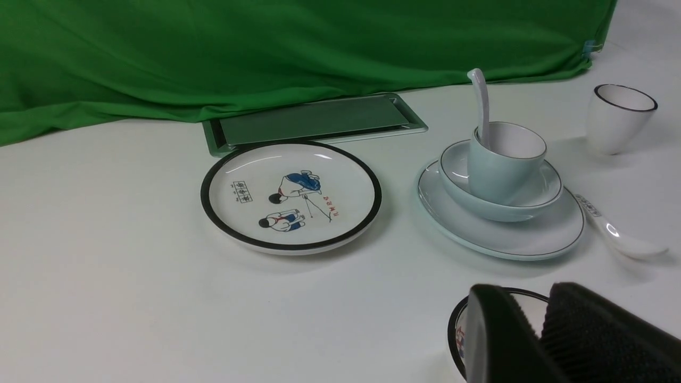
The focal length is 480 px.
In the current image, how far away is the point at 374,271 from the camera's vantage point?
1.502 ft

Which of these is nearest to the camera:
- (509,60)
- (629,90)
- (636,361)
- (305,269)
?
(636,361)

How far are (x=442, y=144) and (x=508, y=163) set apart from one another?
185 mm

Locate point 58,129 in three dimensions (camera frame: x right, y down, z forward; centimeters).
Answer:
(-35.7, -8.6, 60.9)

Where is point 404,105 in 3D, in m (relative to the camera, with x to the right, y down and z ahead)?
(0.094, -0.139, 0.727)

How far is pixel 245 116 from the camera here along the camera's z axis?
662mm

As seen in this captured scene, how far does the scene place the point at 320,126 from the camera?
0.657 meters

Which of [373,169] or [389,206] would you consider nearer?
[389,206]

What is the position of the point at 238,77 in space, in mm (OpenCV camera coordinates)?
(-143, -165, 663)

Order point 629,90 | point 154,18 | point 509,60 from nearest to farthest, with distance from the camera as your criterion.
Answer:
point 154,18 < point 629,90 < point 509,60

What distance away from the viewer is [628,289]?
1.525ft

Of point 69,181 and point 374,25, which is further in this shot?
point 374,25

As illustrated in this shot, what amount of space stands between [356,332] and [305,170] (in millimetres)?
227

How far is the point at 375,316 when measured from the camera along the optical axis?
416 millimetres

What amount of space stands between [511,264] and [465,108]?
1.091ft

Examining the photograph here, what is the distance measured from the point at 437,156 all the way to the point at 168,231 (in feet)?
1.127

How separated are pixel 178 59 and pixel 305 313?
39.0 cm

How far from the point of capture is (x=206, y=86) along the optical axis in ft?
2.150

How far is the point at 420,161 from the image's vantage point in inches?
24.16

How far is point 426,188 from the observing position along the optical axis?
0.542m

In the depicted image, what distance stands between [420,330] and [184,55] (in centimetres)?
45.3

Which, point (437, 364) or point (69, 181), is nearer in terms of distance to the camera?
point (437, 364)

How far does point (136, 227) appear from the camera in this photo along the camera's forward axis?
1.583 feet
